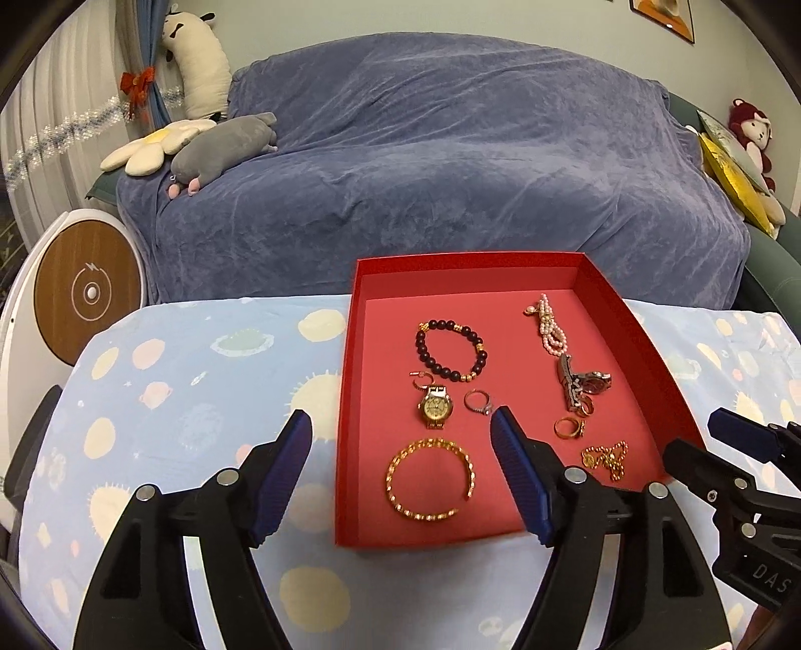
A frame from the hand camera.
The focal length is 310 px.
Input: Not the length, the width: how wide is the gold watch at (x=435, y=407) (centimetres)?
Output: 2.3 centimetres
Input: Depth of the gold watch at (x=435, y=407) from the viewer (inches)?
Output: 8.1 inches
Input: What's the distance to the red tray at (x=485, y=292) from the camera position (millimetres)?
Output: 315 millimetres
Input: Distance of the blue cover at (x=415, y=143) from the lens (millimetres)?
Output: 825 millimetres
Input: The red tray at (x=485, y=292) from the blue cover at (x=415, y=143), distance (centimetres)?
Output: 75.1 centimetres
